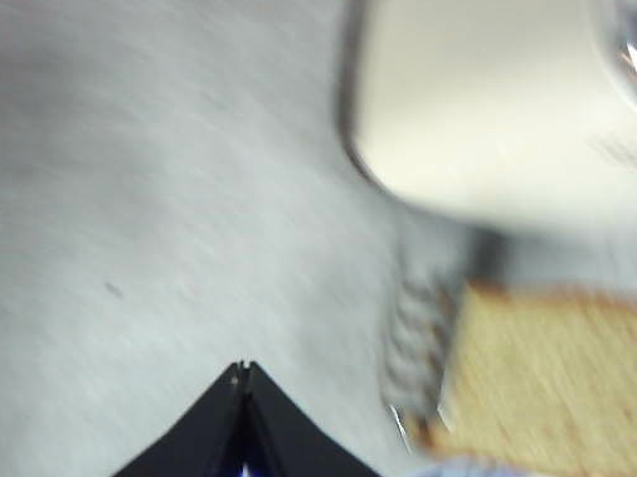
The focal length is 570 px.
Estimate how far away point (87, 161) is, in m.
0.295
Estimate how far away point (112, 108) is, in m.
0.301
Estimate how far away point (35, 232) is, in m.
0.283
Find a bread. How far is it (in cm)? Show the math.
Position in the image: (540, 399)
Endpoints: (525, 467), (557, 293)
Size in pixels = sqrt((557 - 525)^2 + (467 - 293)^2) = 177 px
Actual size: about 9.8 cm
Depth = focal length * actual size / size in pixels = 570 * 9.8 / 177 = 31.6 cm
